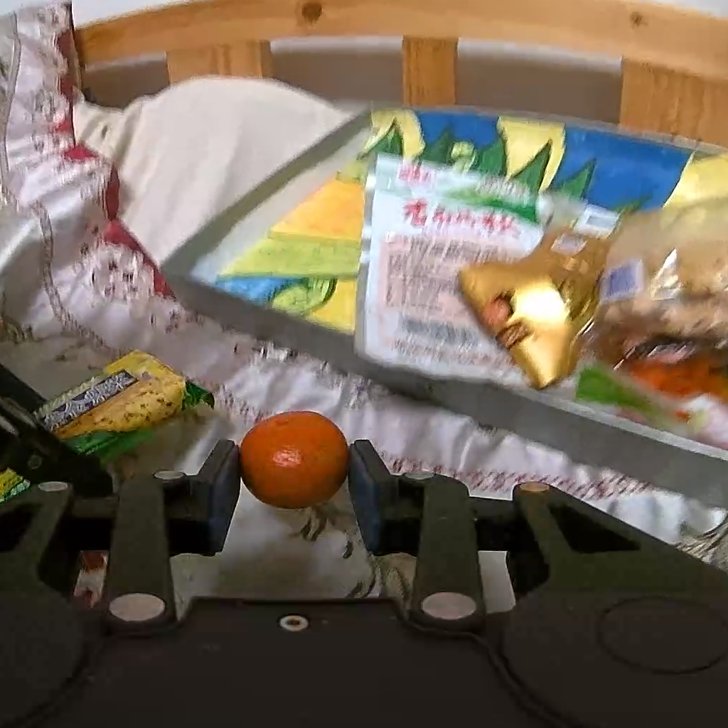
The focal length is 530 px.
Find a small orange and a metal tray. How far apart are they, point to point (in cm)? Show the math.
Small orange: pixel (293, 456), depth ≈ 13.0 cm
Metal tray: pixel (574, 427), depth ≈ 17.3 cm
Difference across the image ≈ 10.2 cm
Depth difference = 17.3 - 13.0 = 4.3 cm
Straight-line distance = √(difference across the image² + depth difference²) = √(10.2² + 4.3²) = 11.1 cm
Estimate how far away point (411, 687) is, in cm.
4.3
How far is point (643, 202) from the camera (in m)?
0.29
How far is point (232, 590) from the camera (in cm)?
16.5
